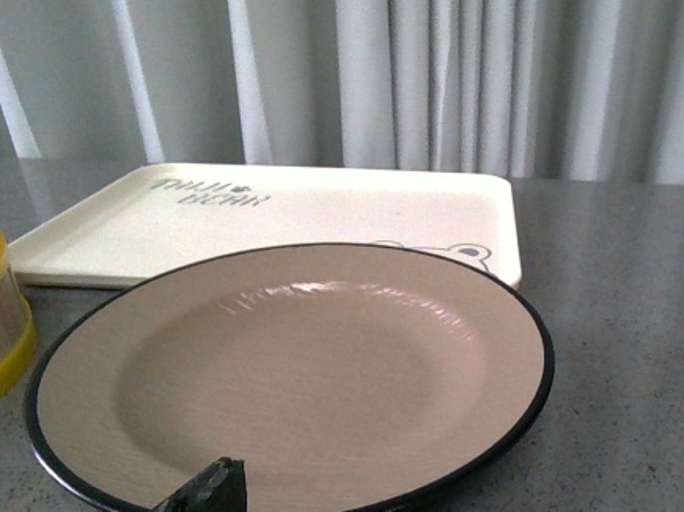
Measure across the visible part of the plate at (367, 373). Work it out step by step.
Actual size ~ 20.9 cm
Edge pixels: (28, 418), (553, 360)
Size in the image = sqrt((553 - 28)**2 + (418 - 360)**2) = 528 px
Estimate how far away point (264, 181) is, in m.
0.66
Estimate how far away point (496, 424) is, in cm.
24.4
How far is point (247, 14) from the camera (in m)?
0.61
